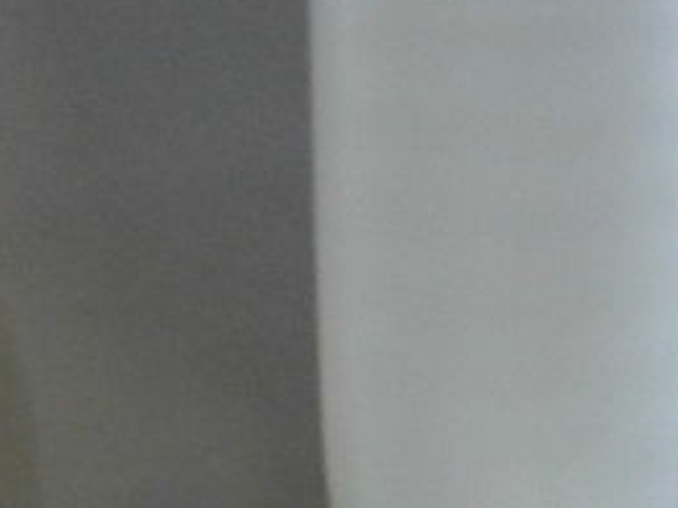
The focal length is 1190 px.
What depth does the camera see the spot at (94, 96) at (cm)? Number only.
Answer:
33.1
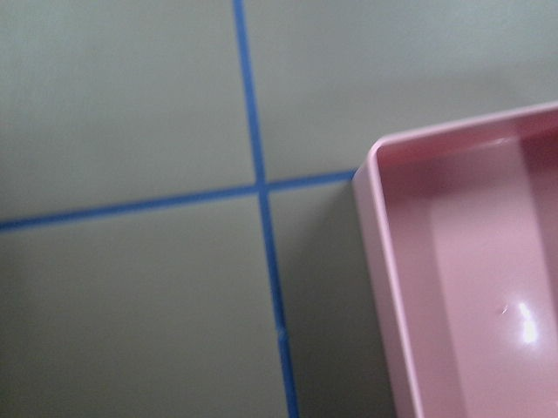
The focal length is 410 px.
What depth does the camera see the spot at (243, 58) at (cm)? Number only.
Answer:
38.9
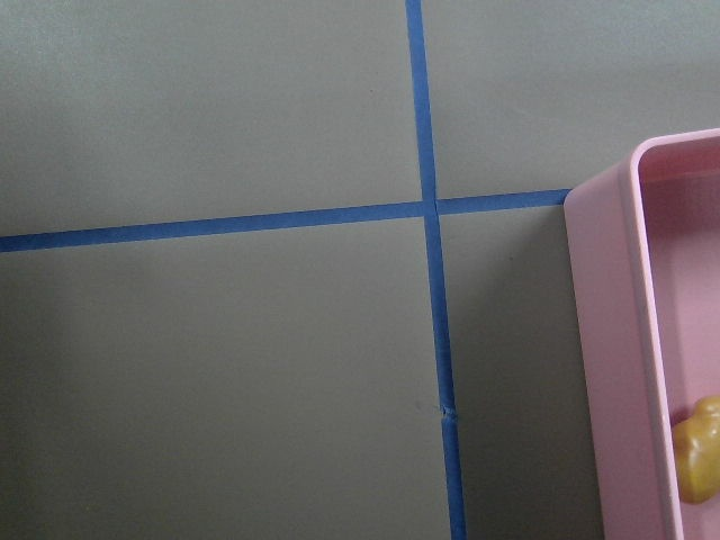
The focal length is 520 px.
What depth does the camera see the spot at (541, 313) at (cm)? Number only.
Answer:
34.5
